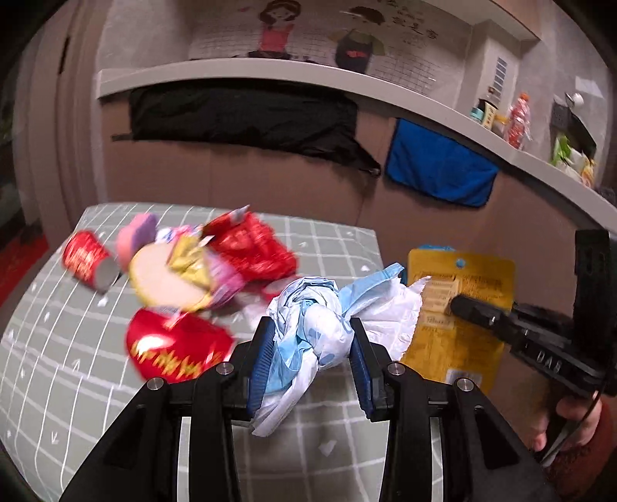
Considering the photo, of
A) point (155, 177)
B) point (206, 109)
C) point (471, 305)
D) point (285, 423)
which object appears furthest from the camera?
point (155, 177)

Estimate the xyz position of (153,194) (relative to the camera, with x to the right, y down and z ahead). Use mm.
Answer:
(-520, -218, 647)

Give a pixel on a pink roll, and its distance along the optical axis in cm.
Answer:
[135,238], 23.9 cm

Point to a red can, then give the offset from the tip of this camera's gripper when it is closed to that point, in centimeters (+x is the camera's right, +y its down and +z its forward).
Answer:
[173, 353], offset (-11.0, 4.1, 2.9)

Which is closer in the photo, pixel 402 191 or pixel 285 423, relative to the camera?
pixel 285 423

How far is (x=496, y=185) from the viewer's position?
0.521 meters

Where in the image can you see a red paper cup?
(87, 265)

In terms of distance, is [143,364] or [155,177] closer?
[143,364]

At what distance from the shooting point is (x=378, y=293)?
127mm

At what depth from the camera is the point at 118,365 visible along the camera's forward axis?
0.169 m

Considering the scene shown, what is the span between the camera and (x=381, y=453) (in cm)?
16.2

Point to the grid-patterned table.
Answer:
(69,370)

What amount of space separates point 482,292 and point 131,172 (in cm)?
92.8

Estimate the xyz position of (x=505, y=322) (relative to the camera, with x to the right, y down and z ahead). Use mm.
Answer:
(132, 42, 115)

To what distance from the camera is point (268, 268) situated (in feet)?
0.885

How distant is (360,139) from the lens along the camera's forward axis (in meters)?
0.519

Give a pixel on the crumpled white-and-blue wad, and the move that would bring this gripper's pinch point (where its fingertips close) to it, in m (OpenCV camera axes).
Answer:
(319,324), offset (0.005, -0.007, -0.029)

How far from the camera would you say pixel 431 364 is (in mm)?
168

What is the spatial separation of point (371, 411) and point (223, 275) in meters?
0.203

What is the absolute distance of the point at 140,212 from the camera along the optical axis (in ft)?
1.241

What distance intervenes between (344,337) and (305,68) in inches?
22.01

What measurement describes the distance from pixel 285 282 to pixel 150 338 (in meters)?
0.176
